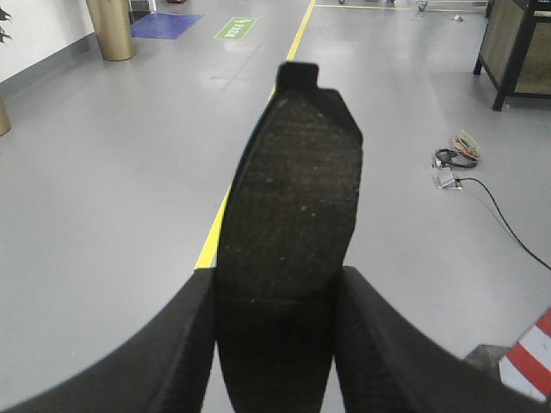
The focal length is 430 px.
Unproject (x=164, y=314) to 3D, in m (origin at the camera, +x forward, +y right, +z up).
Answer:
(0.098, -0.025, -0.028)

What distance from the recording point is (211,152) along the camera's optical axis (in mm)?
2140

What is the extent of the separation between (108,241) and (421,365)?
5.526 ft

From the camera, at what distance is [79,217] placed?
1.74 meters

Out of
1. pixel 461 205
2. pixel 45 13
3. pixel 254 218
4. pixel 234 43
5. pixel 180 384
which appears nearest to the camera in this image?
pixel 180 384

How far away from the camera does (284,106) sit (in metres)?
0.11

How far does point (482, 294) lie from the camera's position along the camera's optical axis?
1425 millimetres

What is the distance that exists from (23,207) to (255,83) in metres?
1.62

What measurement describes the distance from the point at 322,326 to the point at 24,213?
1.95m

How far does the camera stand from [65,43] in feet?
10.39

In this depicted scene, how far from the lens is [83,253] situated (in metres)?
1.57

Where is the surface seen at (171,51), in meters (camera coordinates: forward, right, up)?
(3.436, -0.824, 1.143)

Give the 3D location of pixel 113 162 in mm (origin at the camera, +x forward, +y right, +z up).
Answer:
(2079, -784, 150)

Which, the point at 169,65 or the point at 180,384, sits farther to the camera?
the point at 169,65

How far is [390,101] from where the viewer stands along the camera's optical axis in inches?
104.54

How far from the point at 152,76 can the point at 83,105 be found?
56.9 cm

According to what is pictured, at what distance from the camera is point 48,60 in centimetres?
303.0

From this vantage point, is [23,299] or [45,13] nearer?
[23,299]

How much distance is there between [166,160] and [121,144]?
12.45 inches

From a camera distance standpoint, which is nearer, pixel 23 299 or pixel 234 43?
pixel 23 299

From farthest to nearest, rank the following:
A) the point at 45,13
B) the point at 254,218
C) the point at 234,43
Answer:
1. the point at 234,43
2. the point at 45,13
3. the point at 254,218

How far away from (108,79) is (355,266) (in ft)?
7.47

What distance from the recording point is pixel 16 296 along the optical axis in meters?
1.41
